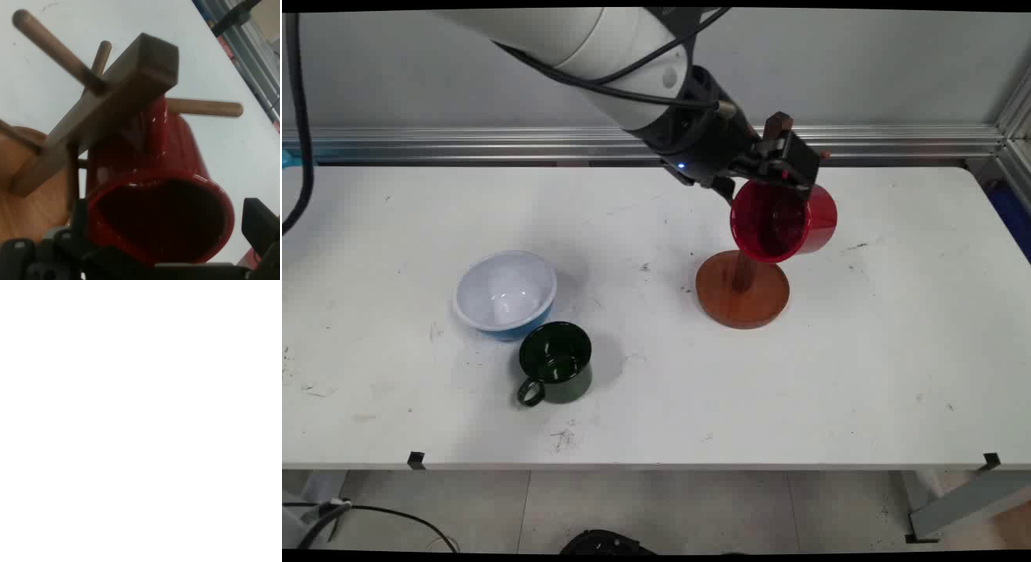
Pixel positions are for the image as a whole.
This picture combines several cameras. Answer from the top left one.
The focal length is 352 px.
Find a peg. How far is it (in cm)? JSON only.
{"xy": [206, 108], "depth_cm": 20.8}
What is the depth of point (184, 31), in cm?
68.4
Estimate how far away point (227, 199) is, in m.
0.211
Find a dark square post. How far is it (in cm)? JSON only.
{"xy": [100, 111], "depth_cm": 20.9}
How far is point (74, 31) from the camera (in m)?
0.563
